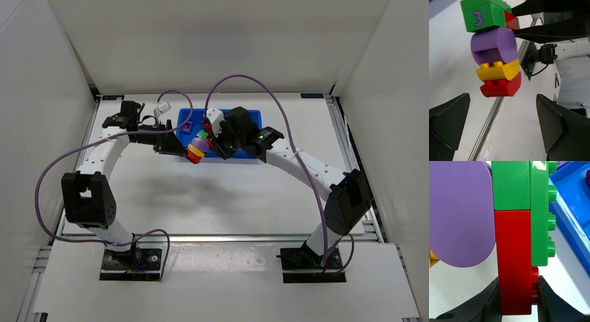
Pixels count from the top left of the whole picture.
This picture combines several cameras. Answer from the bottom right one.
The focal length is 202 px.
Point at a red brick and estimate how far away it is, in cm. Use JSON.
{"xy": [514, 259], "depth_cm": 11.3}
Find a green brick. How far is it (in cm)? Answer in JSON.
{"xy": [519, 177], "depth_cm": 10.1}
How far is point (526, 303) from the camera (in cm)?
12.2
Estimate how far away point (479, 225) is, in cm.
10.7
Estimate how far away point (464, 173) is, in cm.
10.0
